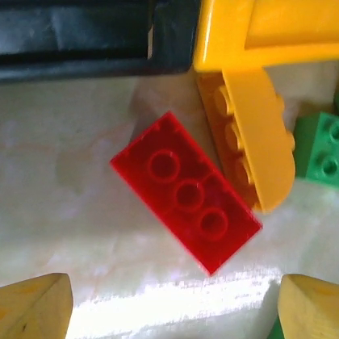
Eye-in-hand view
left or right to line up w/ the yellow-orange lego near (x=248, y=139)?
right
Q: lateral offset of the red lego near (x=186, y=191) from the end effector's fingertips. (Unit: centimeters)
0.5 cm right
Looking at this photo, what's the depth of the yellow-orange bin near (x=316, y=17), in centimeters?
11.1 cm
